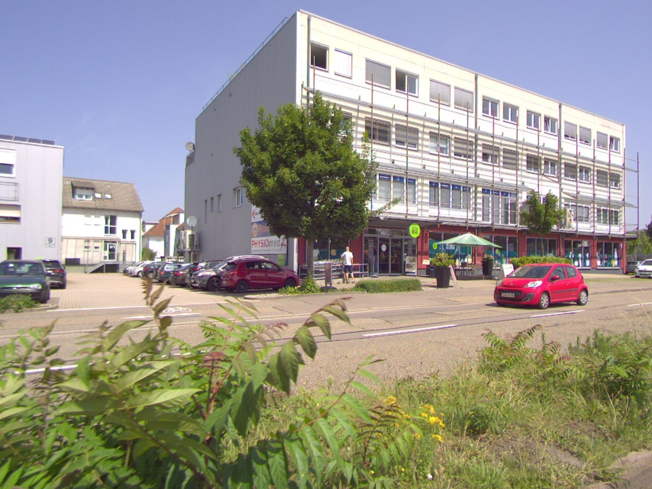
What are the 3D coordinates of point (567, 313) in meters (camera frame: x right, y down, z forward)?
(6.57, 1.82, 11.61)

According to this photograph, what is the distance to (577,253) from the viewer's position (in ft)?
125

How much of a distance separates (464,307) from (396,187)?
14.9 m

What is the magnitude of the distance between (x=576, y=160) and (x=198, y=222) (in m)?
34.6

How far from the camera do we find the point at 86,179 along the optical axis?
52089 mm

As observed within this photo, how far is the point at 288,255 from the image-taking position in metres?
22.4

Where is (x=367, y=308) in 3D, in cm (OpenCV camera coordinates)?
(129, 191, 1294)

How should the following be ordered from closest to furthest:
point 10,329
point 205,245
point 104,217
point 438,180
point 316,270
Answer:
point 10,329, point 316,270, point 438,180, point 205,245, point 104,217

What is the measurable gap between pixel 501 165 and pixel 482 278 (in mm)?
11561

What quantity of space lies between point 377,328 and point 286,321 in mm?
2268

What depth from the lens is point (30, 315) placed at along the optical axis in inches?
382

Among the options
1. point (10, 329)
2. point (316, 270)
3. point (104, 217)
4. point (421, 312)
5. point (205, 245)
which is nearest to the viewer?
point (10, 329)

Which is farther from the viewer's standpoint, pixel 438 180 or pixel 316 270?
pixel 438 180

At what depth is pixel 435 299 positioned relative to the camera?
15373 millimetres

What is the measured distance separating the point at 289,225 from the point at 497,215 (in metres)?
22.1

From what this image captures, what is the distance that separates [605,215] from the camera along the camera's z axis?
1610 inches

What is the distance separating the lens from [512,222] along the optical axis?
101 feet

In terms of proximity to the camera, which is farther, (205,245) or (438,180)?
(205,245)

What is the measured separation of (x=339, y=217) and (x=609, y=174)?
37.9 metres

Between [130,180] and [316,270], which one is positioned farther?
[130,180]

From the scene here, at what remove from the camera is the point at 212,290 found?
1786 cm

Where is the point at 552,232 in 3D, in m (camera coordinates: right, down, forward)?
(19.05, -0.99, 35.85)

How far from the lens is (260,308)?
11.9 metres
